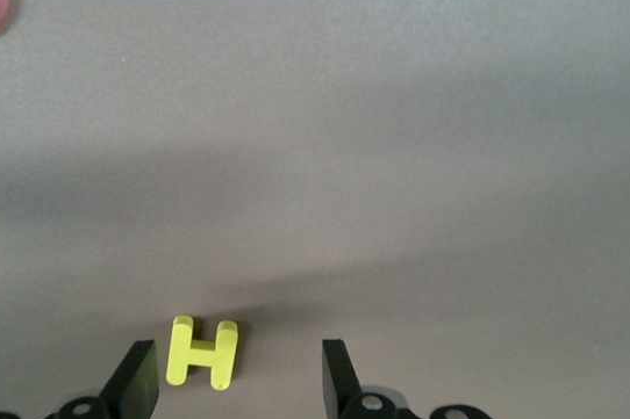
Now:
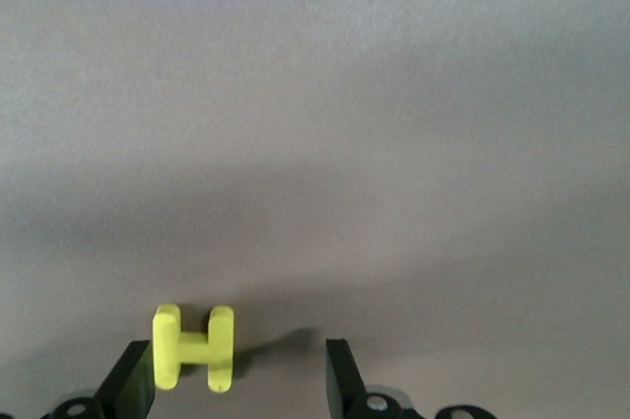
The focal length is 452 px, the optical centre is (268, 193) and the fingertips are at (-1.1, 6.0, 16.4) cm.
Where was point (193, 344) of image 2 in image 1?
[200, 348]
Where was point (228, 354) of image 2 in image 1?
[230, 358]
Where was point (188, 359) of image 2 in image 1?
[195, 361]
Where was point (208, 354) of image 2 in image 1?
[213, 359]
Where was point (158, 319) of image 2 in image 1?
[173, 328]
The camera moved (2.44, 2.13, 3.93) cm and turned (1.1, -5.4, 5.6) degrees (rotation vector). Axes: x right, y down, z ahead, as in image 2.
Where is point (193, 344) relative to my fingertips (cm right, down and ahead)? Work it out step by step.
In image 1: (200, 348)
Lens distortion: small
Without the rotation = (200, 348) rotated by (-1.1, 5.4, -5.6) degrees = (258, 360)
Disparity in x = 258 − 193 = 65 px
Pixels from centre = 258 − 268 = -10 px
Depth = (focal length × move right − pixels from centre × move ahead) ÷ disparity = (452 × 2.44 − (-10) × 3.93) ÷ 65 = (1102.88 − (-39.3)) ÷ 65 = 1142.18 ÷ 65 = 17.6 cm
Right of the camera = (x − centre x) × depth ÷ focal length = (193 − 268) × 17.6 ÷ 452 = -2.9 cm
Down from the camera = (y − centre y) × depth ÷ focal length = (344 − 193) × 17.6 ÷ 452 = 5.9 cm
From the fingertips = (right, down, depth) − fingertips = (-2.9, 5.9, 17.6) − (-1.1, 6.0, 16.4) = (-1.8, -0.1, 1.2) cm
Between the fingers? maybe
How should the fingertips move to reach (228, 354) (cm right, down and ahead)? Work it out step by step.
In image 1: (230, 358)
Lens distortion: small
Without the rotation = (230, 358) rotated by (-1.1, 5.4, -5.6) degrees = (289, 368)
Disparity in x = 289 − 228 = 61 px
Pixels from centre = 289 − 268 = 21 px
Depth = (focal length × move right − pixels from centre × move ahead) ÷ disparity = (452 × 2.44 − 21 × 3.93) ÷ 61 = (1102.88 − 82.53) ÷ 61 = 1020.35 ÷ 61 = 16.7 cm
Right of the camera = (x − centre x) × depth ÷ focal length = (228 − 268) × 16.7 ÷ 452 = -1.5 cm
Down from the camera = (y − centre y) × depth ÷ focal length = (354 − 193) × 16.7 ÷ 452 = 5.9 cm
From the fingertips = (right, down, depth) − fingertips = (-1.5, 5.9, 16.7) − (-1.1, 6.0, 16.4) = (-0.4, -0.1, 0.3) cm
Between the fingers? yes
